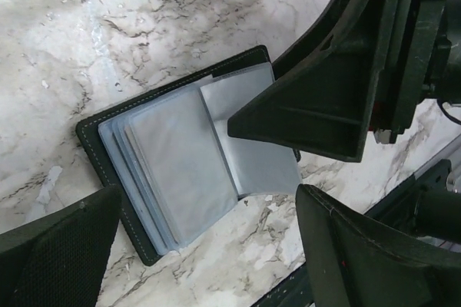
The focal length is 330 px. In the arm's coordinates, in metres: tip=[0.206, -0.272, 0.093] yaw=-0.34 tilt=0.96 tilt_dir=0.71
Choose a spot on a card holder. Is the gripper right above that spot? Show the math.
Card holder: at (102, 161)
Where the gripper would land: (148, 173)
Error right in the image ≈ -0.024 m
Error up in the image ≈ 0.008 m
Image right, in the arm's axes = (cos(yaw), sin(yaw)) = (cos(-0.34), sin(-0.34)) = (0.943, -0.333)
Image up, in the arm's axes = (-sin(yaw), cos(yaw)) = (0.333, 0.943)
Move = error right × image right + error up × image up = -0.024 × (0.943, -0.333) + 0.008 × (0.333, 0.943) = (-0.020, 0.016) m
Goal = tip + move = (0.206, -0.272) + (-0.020, 0.016) = (0.186, -0.256) m
Length of the move = √((-0.020)² + 0.016²) = 0.026 m
Lined up (within 0.02 m)? 0.026 ≥ 0.02, so no
